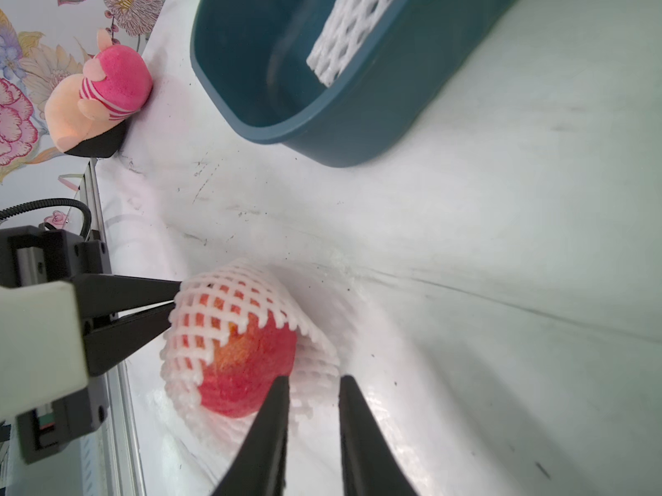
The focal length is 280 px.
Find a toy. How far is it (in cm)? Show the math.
Location: (93, 99)
Edges: (63, 152), (133, 49)
Apparent size = sqrt((133 - 63)**2 + (152 - 49)**2) = 125 px
Actual size ~ 17.4 cm
Depth = focal length * actual size / apparent size = 280 * 17.4 / 125 = 39.0 cm
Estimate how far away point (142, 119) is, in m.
0.42
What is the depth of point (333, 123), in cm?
11.3
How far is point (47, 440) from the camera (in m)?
0.12
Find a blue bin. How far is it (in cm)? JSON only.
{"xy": [253, 38], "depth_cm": 20.5}
